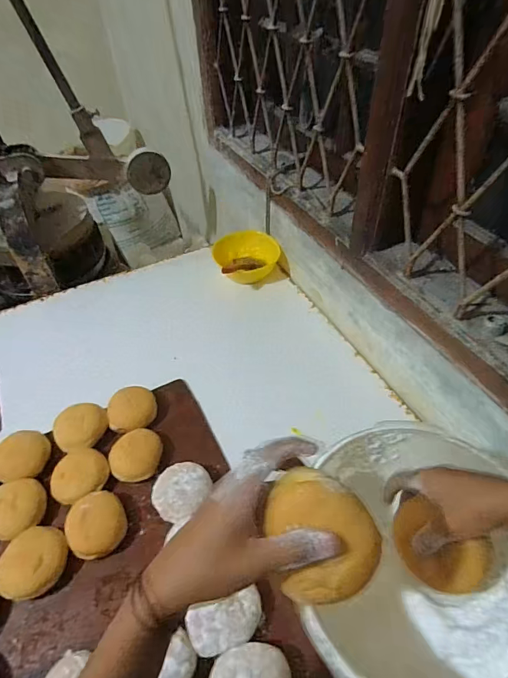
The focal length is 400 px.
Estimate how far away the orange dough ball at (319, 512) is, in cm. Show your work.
Endpoints: (315, 469), (315, 605)
Physical size ≈ 9.6 cm
Size in pixels = 605 − 469 = 136 px
Distance from the camera = focal length × physical size ÷ size in pixels = 400 × 9.6 ÷ 136 = 28.2 cm
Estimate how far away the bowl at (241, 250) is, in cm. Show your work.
Endpoints: (211, 253), (282, 253)
Physical size ≈ 17.5 cm
Size in pixels = 282 − 211 = 71 px
Distance from the camera = focal length × physical size ÷ size in pixels = 400 × 17.5 ÷ 71 = 98.6 cm
